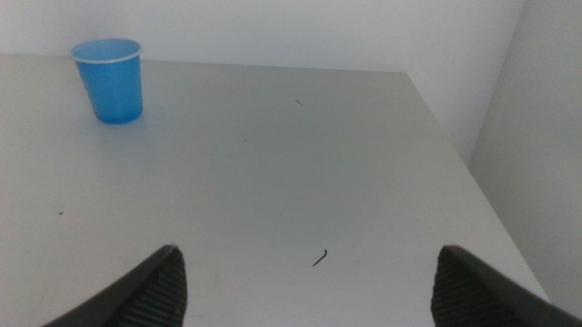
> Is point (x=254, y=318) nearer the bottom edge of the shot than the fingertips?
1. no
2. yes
2
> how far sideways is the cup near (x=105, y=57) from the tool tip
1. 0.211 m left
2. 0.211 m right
1
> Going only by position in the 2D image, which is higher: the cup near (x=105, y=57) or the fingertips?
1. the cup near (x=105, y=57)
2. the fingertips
1
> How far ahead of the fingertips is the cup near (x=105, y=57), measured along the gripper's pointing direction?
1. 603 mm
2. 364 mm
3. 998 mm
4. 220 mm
2
